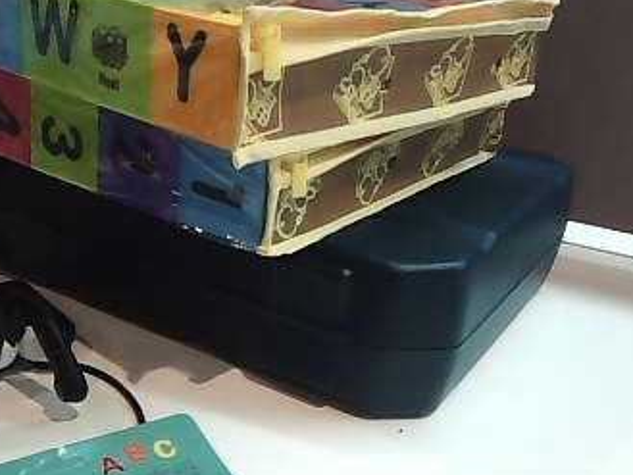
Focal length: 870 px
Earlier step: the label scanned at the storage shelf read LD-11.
> how far away is the dark case at pixel 329,300 from the camera in this shot
No need to be exact. Answer in a sentence.
It's roughly 43 centimeters from the lens.
> For the spot at pixel 189,391 and the spot at pixel 25,233, which is farther from the camera? Answer in a sentence.
The spot at pixel 25,233 is the more distant one.
> farther from camera: the spot at pixel 229,341 than the spot at pixel 558,204?
No
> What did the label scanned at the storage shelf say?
The label scanned at the storage shelf read LD-11.
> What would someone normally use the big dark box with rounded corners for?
A hard case like that is normally used to store, carry and protect tools or equipment.
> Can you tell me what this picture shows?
Colourful packages with letters and numbers are stacked on a dark hard case on a white surface, with a teal item marked ABC and a black cable nearby.
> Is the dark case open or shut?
Shut
